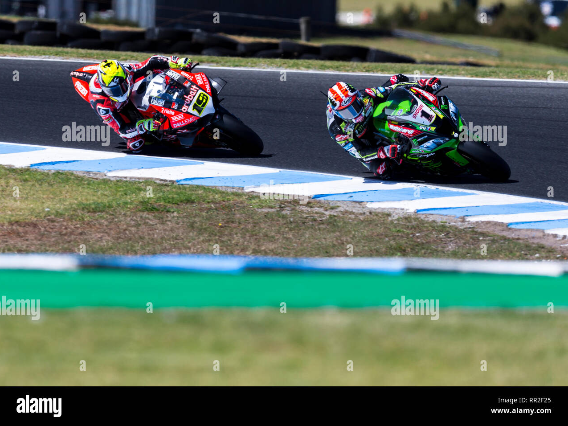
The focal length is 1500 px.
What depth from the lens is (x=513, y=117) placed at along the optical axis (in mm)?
21391

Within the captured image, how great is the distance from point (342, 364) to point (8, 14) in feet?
141

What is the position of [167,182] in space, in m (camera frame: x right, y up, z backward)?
(-1.35, 0.35, -17.44)

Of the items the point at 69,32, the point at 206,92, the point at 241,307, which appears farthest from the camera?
the point at 69,32

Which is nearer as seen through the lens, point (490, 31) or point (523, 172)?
point (523, 172)

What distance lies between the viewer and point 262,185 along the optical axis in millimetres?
17547

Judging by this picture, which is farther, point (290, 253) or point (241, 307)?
point (290, 253)

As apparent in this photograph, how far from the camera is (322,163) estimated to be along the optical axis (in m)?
19.3

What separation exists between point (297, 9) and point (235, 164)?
4860cm

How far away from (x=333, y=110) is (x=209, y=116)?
1.95m

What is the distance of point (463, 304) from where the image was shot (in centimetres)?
942

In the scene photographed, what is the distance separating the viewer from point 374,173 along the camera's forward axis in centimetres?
1827

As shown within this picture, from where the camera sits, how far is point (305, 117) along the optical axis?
21766 millimetres

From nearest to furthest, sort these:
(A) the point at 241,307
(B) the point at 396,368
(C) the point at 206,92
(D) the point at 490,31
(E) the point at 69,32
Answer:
(B) the point at 396,368
(A) the point at 241,307
(C) the point at 206,92
(E) the point at 69,32
(D) the point at 490,31

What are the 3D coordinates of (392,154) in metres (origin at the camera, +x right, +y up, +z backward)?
(1.28, 0.69, -17.67)

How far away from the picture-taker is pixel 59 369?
300 inches

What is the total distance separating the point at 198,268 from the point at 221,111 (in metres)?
9.71

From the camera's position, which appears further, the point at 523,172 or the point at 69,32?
the point at 69,32

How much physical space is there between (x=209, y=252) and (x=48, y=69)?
12015 millimetres

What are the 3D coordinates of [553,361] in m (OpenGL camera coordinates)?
(1.46, -0.80, -8.13)

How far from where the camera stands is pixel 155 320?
873 cm

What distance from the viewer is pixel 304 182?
1792cm

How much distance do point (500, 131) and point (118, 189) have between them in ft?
20.6
